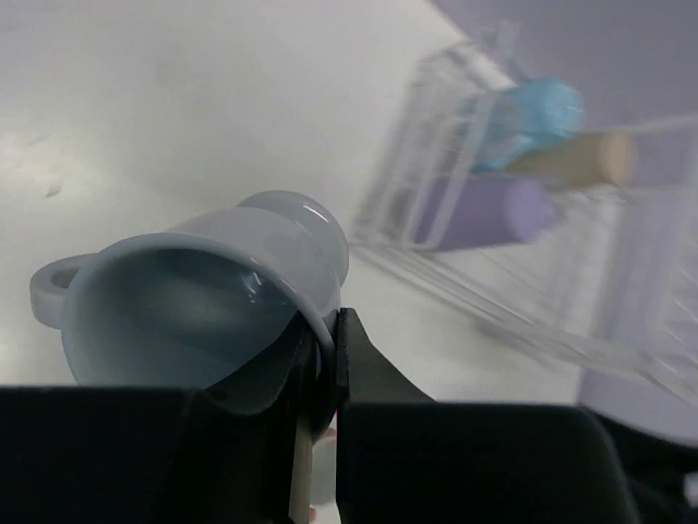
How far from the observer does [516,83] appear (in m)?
0.649

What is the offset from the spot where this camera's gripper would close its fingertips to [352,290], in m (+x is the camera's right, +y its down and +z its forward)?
(0.012, 0.014, 0.365)

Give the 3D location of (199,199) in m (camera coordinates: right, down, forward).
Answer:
(-0.142, -0.063, 0.407)

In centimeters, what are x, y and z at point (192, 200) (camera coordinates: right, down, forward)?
(-14.7, -6.1, 40.4)

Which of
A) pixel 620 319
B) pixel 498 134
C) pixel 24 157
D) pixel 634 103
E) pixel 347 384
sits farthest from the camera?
pixel 620 319

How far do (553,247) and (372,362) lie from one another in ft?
2.459

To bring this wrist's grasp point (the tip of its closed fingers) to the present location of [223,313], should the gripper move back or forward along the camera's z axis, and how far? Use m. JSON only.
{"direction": "forward", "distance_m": 0.025}

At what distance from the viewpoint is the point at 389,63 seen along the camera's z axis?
0.522 m

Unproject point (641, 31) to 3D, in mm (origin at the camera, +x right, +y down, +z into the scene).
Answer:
(343, -272, 493)

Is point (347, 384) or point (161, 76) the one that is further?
point (161, 76)

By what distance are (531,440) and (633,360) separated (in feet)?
1.688

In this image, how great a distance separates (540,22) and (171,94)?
0.447 m

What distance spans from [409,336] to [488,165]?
0.240 meters

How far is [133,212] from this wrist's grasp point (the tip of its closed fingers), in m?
0.298

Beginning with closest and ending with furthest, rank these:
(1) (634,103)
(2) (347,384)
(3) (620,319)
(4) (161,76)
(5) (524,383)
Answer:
1. (2) (347,384)
2. (4) (161,76)
3. (1) (634,103)
4. (5) (524,383)
5. (3) (620,319)

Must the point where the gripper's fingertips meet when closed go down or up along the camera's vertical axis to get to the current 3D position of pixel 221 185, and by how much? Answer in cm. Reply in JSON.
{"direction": "up", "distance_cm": 9.6}

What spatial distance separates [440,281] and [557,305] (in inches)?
12.18

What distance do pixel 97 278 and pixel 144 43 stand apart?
0.332 m

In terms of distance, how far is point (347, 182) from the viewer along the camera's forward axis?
49.9cm

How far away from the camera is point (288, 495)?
0.071m

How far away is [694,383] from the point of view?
0.514 metres

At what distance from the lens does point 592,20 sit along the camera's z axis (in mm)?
498

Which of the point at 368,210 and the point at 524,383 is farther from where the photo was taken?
the point at 524,383

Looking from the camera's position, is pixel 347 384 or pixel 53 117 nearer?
pixel 347 384

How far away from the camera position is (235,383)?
0.264ft

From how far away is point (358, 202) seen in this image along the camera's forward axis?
510 millimetres

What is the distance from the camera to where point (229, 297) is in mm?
176
